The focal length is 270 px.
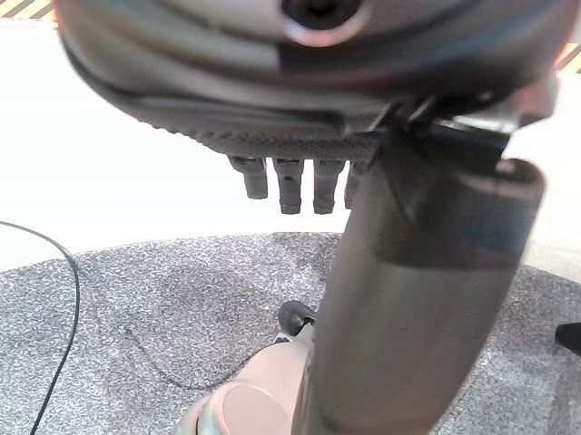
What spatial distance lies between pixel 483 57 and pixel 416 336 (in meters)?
0.063

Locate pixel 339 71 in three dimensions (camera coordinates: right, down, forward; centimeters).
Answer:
(0.7, -2.9, 5.1)

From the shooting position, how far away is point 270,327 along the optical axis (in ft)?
1.770

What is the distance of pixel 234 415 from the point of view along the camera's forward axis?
19.3 centimetres

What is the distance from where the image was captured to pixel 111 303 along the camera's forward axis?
20.65 inches

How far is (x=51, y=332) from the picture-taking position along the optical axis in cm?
51.1

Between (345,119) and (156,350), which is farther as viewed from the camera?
(156,350)

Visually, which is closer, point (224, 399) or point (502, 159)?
point (502, 159)

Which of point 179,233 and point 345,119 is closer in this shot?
point 345,119

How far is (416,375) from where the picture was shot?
7.6cm

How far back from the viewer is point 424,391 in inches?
3.05

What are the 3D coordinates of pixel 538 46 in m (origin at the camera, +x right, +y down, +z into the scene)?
(0.041, -0.031, 0.046)

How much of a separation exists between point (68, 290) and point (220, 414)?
0.513 meters

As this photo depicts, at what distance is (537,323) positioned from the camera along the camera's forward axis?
0.552 meters

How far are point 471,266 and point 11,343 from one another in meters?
0.762

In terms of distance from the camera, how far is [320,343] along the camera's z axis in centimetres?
9.3

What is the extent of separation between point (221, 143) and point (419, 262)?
2.41 inches

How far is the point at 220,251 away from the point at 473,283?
0.525 m

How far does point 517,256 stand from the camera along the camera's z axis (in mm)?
62

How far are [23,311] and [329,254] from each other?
1.950ft

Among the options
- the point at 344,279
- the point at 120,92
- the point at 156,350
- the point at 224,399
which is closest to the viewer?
the point at 120,92

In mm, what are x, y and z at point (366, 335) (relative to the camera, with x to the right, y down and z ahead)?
(18, 30, 76)

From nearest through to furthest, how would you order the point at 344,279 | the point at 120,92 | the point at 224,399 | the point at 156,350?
the point at 120,92 < the point at 344,279 < the point at 224,399 < the point at 156,350
